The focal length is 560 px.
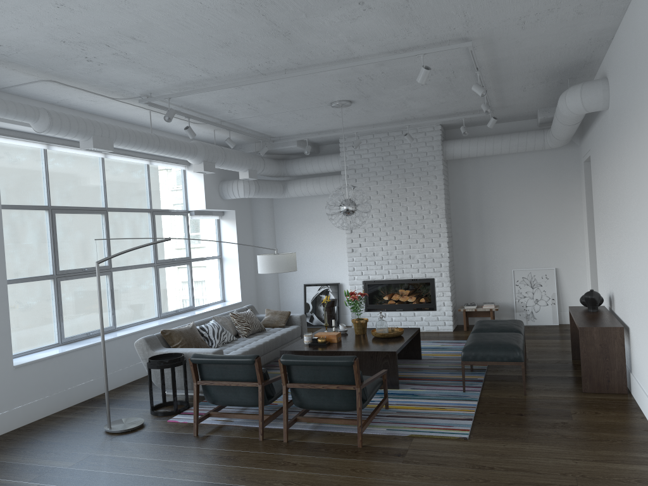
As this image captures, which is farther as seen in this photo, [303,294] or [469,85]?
[303,294]

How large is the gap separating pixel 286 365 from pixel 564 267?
228 inches

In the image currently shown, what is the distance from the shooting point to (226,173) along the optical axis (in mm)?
9422

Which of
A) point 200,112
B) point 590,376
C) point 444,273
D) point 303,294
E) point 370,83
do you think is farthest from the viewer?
point 303,294

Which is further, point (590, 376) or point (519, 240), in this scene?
point (519, 240)

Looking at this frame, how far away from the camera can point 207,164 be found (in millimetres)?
7544

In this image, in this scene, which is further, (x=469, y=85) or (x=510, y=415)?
(x=469, y=85)

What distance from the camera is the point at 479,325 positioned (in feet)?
21.5

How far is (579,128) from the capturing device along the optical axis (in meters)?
8.34

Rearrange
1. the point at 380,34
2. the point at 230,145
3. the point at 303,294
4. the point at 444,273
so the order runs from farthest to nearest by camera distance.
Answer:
the point at 303,294, the point at 444,273, the point at 230,145, the point at 380,34

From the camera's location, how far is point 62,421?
18.0 ft

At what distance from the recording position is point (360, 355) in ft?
19.2

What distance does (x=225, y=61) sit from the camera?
16.2 feet

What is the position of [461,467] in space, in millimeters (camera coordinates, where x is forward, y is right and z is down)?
(3823, 938, 1528)

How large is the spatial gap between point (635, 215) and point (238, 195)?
238 inches

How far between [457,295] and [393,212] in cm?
177

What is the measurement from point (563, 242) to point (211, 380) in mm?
6189

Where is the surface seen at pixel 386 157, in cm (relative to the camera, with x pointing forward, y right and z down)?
(899, 100, -136)

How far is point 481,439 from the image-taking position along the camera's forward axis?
14.1 ft

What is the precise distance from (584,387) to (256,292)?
20.2ft

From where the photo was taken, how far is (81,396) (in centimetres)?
611

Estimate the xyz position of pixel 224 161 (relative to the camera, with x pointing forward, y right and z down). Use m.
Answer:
(7.91, -1.40, -1.16)

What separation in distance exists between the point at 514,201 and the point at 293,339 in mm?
4187
